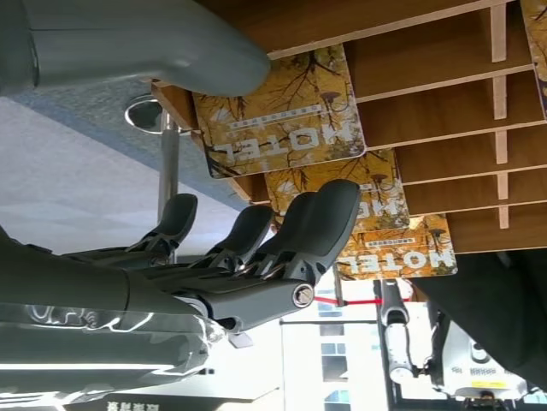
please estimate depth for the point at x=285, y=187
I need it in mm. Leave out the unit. 202
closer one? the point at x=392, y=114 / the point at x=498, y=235 point at x=392, y=114
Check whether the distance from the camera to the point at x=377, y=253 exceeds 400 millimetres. no
